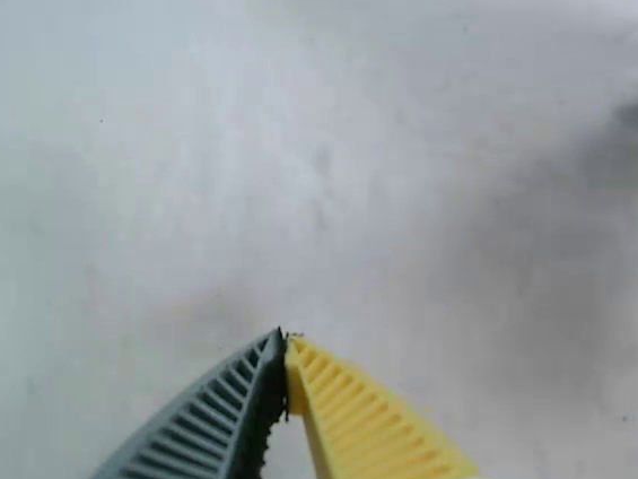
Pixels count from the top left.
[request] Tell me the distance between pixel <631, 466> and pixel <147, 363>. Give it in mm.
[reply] Roughly 149 mm.
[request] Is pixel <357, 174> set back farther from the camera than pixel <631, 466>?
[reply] Yes.
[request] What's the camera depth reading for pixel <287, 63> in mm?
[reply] Roughly 208 mm.
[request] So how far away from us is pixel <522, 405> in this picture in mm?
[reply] Roughly 152 mm.
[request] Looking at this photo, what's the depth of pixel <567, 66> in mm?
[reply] Roughly 197 mm.
